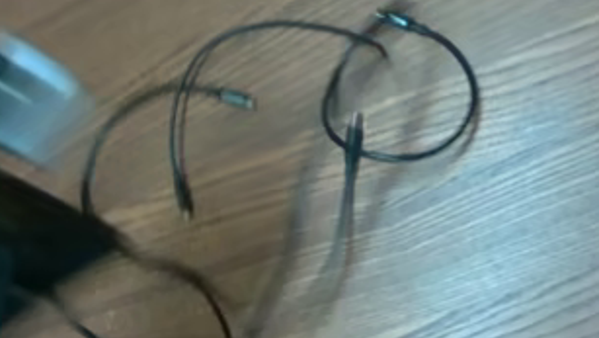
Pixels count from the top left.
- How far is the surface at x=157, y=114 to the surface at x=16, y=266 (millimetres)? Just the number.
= 298
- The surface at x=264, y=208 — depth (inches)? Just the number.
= 20
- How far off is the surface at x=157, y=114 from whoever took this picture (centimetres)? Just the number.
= 56
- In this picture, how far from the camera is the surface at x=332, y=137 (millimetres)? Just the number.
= 496
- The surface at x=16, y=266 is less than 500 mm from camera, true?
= yes
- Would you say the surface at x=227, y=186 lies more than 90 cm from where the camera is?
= no
